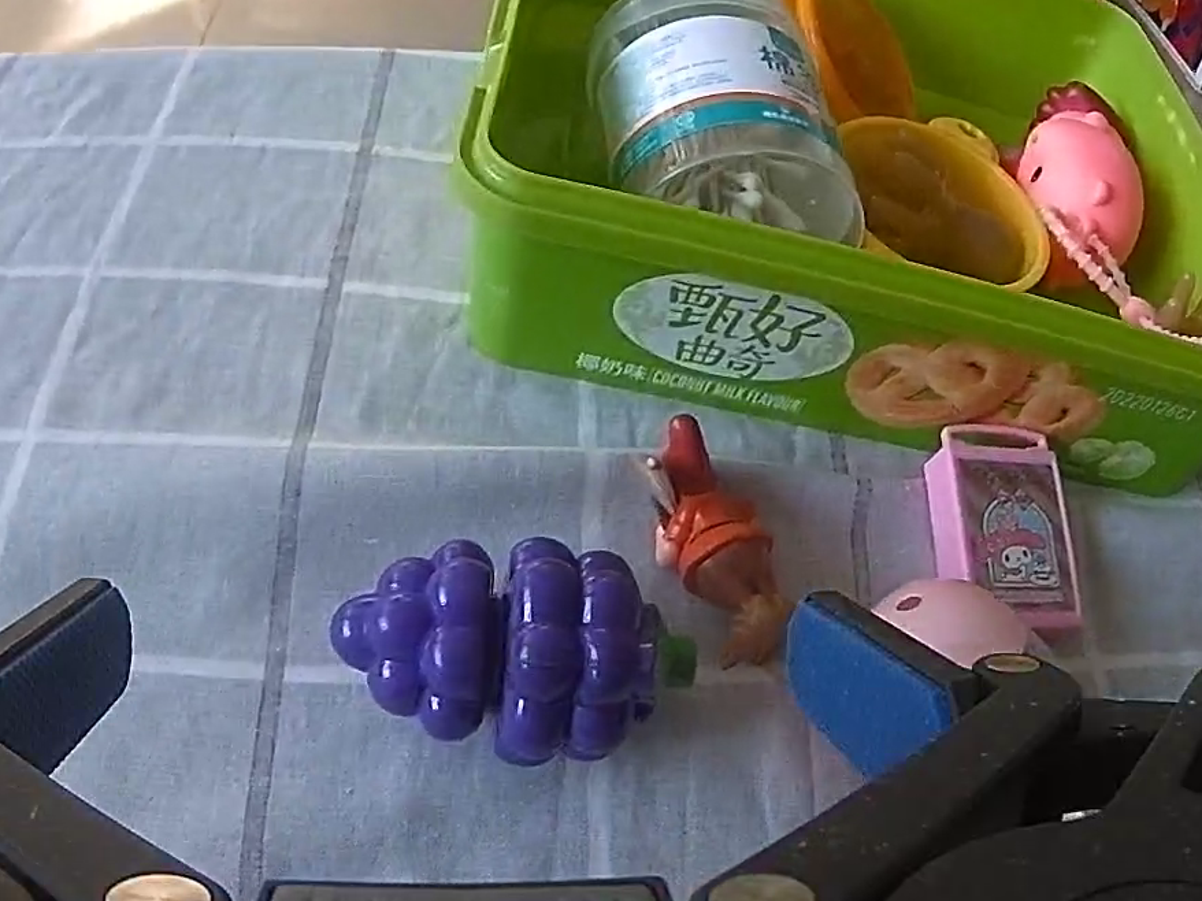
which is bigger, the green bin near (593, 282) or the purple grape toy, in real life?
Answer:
the green bin
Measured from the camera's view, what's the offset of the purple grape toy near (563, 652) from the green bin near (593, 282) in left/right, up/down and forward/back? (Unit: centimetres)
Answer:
left by 1.3 centimetres, down by 7.1 centimetres, back by 6.2 centimetres
